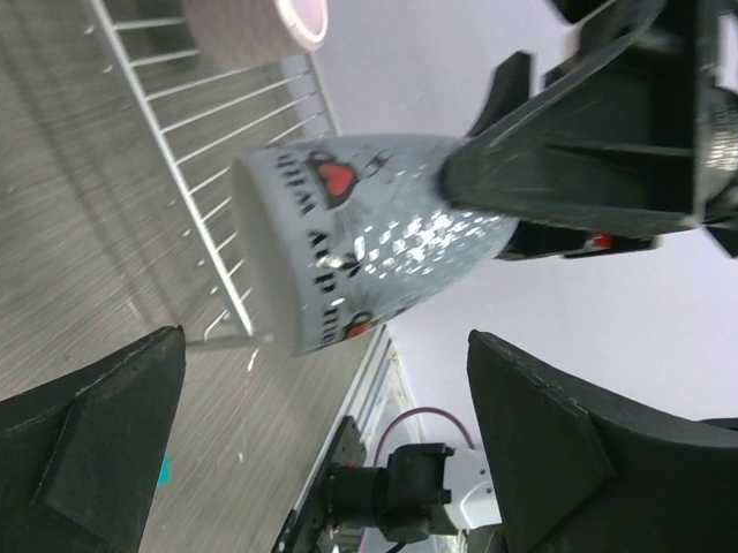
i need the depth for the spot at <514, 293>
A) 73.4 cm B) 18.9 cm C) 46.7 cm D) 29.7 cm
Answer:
A)
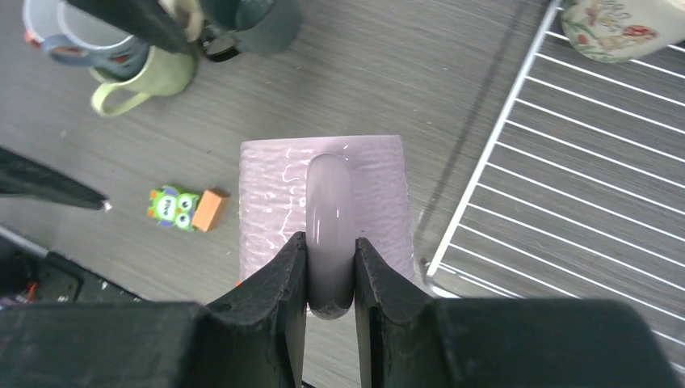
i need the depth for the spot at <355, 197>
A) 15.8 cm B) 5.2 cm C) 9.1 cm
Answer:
A)
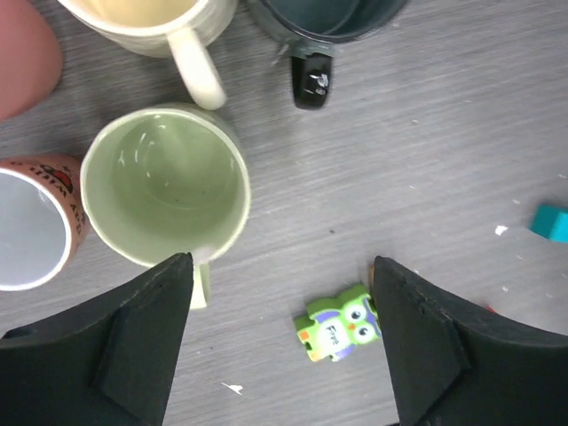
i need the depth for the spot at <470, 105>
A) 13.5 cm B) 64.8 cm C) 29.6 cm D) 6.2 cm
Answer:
C)
